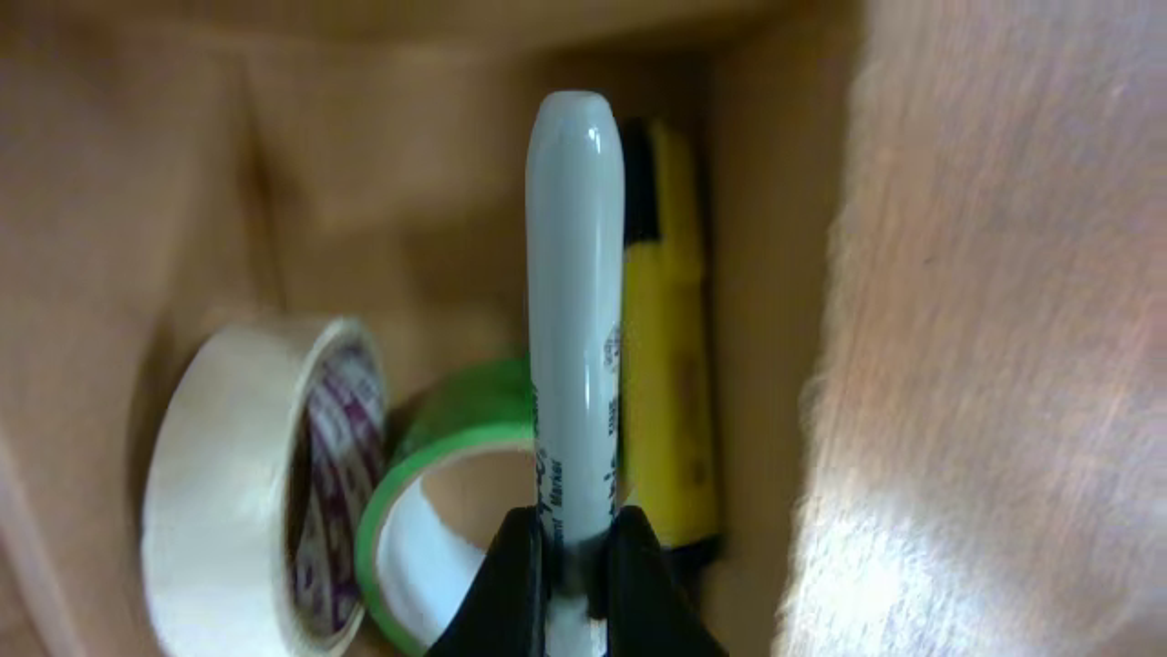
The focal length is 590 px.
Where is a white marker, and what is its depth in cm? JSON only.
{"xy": [573, 156], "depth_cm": 6.5}
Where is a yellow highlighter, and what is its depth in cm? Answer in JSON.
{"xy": [670, 455], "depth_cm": 14.8}
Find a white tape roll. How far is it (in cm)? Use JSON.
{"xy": [268, 462], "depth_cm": 12.8}
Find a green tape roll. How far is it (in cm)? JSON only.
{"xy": [414, 601], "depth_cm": 17.6}
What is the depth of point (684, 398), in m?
0.148
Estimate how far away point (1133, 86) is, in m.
0.179
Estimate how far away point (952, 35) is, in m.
0.172
